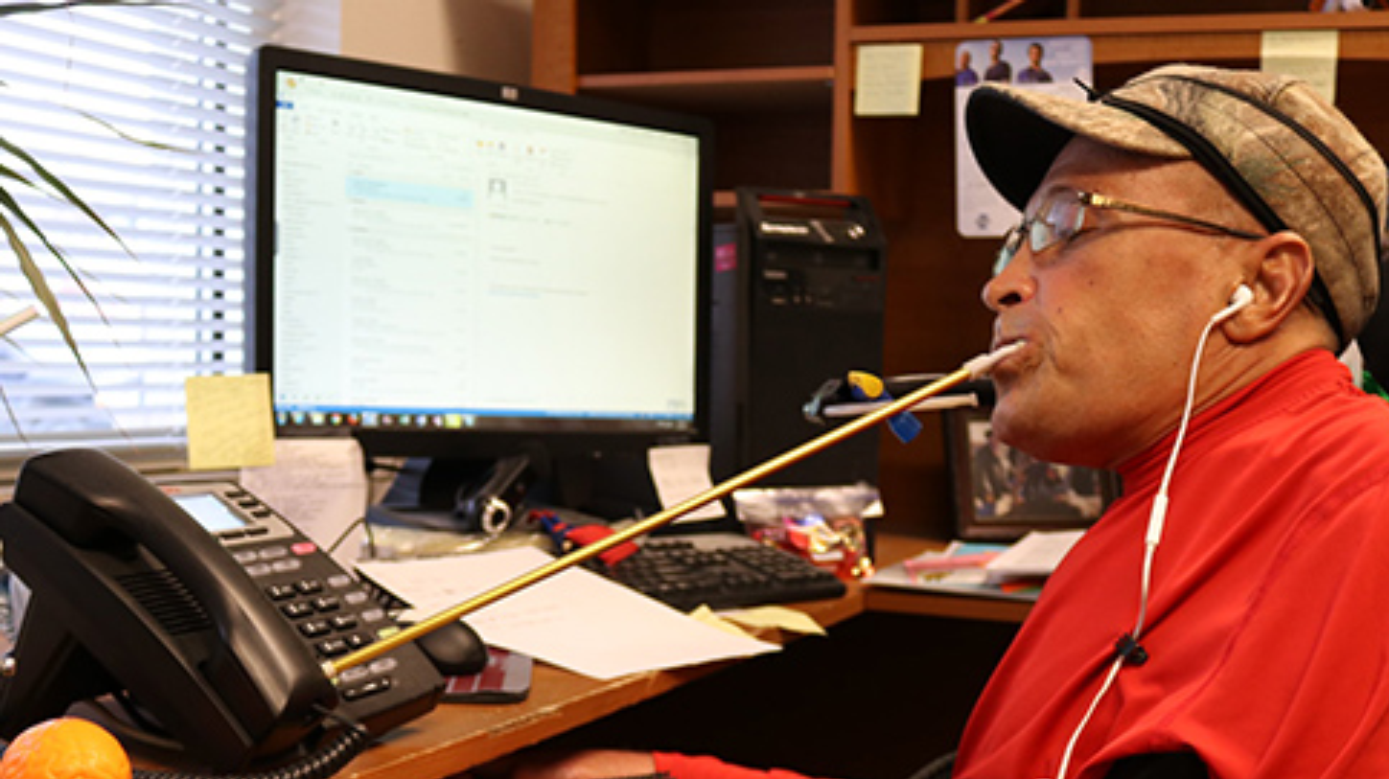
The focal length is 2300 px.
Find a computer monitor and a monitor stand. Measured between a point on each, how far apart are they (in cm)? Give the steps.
Computer monitor: at (478, 265), depth ~ 200.4 cm
Monitor stand: at (524, 487), depth ~ 206.1 cm
Offset in the image plane ~ 19.2 cm
Depth offset = 206.1 - 200.4 = 5.7 cm
Distance = sqrt(offset in the image plane**2 + depth offset**2) = sqrt(19.2**2 + 5.7**2) = 20.0 cm
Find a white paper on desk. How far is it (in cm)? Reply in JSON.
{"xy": [565, 613], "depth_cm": 177.7}
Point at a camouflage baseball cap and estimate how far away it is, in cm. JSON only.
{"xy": [1229, 145], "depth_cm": 147.2}
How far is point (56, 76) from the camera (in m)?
2.097
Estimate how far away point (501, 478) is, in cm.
203.5
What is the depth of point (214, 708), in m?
1.357
